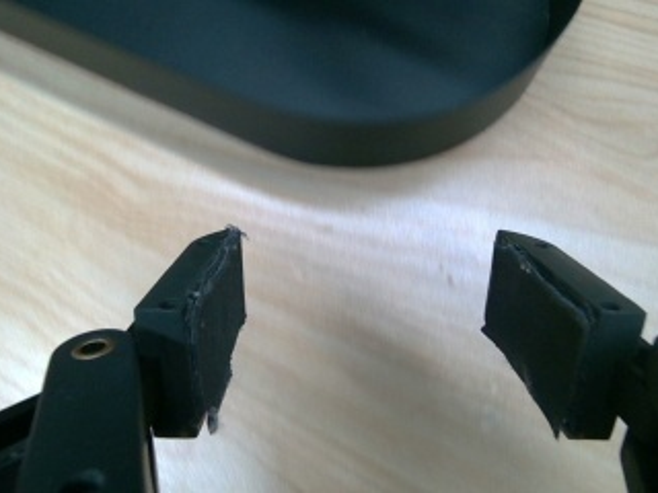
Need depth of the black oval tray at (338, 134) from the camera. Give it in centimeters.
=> 13.1 centimeters.
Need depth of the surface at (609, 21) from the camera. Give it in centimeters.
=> 17.0 centimeters.
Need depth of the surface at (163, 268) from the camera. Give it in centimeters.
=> 14.4 centimeters.
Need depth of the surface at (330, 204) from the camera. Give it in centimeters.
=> 14.9 centimeters.
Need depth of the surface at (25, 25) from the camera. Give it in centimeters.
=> 15.6 centimeters.
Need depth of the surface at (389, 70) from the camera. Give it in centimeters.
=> 16.3 centimeters.
